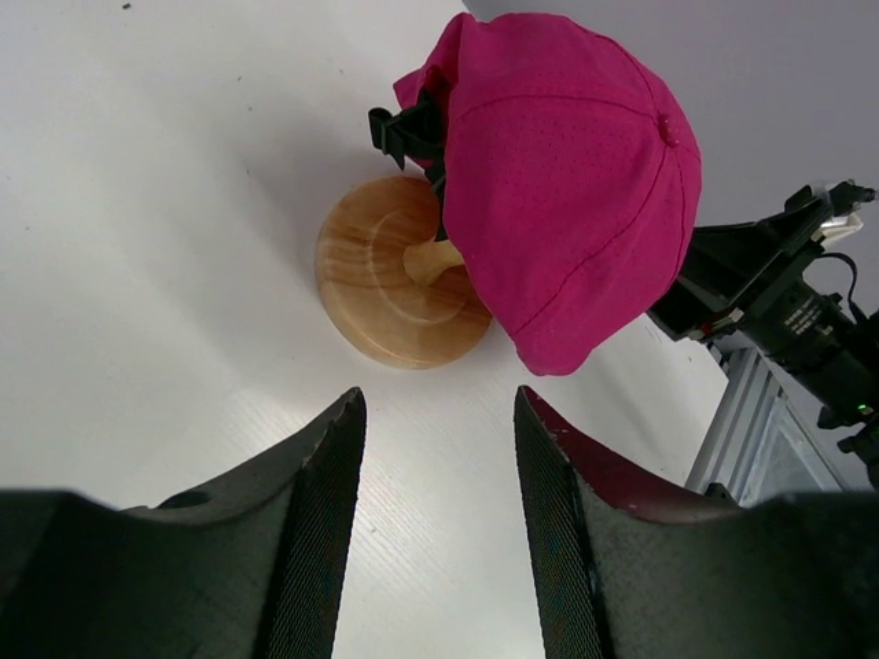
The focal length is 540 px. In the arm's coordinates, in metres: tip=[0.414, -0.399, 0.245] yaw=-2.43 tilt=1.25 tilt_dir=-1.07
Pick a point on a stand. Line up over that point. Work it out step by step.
Stand: pixel (400, 291)
Going straight down, the gripper lands at: (252, 456)
Error right in the picture ≈ 0.083 m
Error up in the picture ≈ 0.115 m
Picture right, in the arm's axes = (cos(yaw), sin(yaw)) = (cos(-2.43), sin(-2.43)) = (-0.757, -0.653)
Picture up, in the arm's axes = (-sin(yaw), cos(yaw)) = (0.653, -0.757)
Move = error right × picture right + error up × picture up = 0.083 × (-0.757, -0.653) + 0.115 × (0.653, -0.757) = (0.012, -0.141) m
New position = tip + move = (0.414, -0.399) + (0.012, -0.141) = (0.426, -0.540) m
Length of the move = √(0.012² + (-0.141)²) = 0.142 m
Lined up before moving (within 0.02 m)? 0.142 ≥ 0.02, so no
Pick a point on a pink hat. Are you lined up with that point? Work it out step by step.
Pink hat: pixel (570, 180)
Going straight down, the gripper lands at: (252, 456)
Error right in the picture ≈ 0.072 m
Error up in the picture ≈ 0.100 m
Picture right, in the arm's axes = (cos(yaw), sin(yaw)) = (cos(-2.43), sin(-2.43)) = (-0.757, -0.653)
Picture up, in the arm's axes = (-sin(yaw), cos(yaw)) = (0.653, -0.757)
Move = error right × picture right + error up × picture up = 0.072 × (-0.757, -0.653) + 0.100 × (0.653, -0.757) = (0.011, -0.123) m
New position = tip + move = (0.414, -0.399) + (0.011, -0.123) = (0.425, -0.522) m
Length of the move = √(0.011² + (-0.123)²) = 0.123 m
Lined up (within 0.02 m)? 0.123 ≥ 0.02, so no
